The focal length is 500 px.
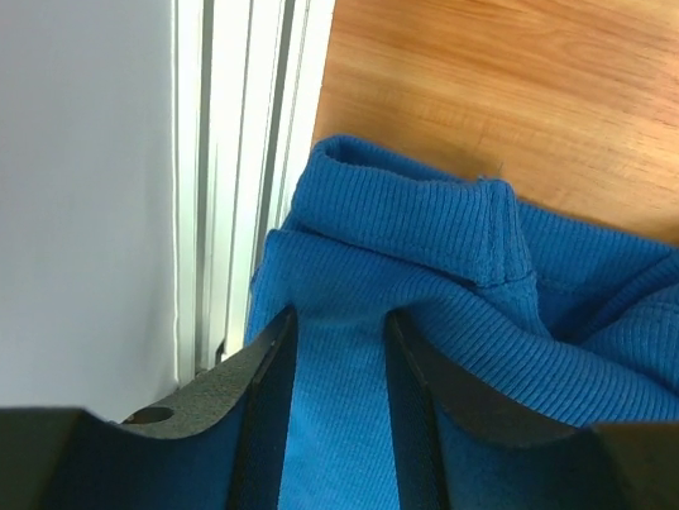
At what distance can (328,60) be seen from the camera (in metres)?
0.126

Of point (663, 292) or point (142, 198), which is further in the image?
point (142, 198)

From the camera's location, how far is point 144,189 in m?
0.165

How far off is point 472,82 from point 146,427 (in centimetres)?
10.3

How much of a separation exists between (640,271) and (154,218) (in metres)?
0.156

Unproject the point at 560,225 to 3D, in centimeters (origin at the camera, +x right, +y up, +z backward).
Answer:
(5.9, 0.8, -13.1)

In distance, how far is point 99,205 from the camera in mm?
150

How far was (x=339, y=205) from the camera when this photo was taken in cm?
12.8

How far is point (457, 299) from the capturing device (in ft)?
0.409

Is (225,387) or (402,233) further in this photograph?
(402,233)

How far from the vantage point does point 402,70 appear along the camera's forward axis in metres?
0.122

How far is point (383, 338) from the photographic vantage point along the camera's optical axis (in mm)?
135

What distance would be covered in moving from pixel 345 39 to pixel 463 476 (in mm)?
103

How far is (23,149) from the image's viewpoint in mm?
117

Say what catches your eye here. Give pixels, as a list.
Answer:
- white rail (240,138)

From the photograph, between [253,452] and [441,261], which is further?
[441,261]

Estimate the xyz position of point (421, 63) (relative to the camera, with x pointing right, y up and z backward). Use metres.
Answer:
(0.020, 0.047, -0.120)

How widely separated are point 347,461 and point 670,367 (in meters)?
0.091
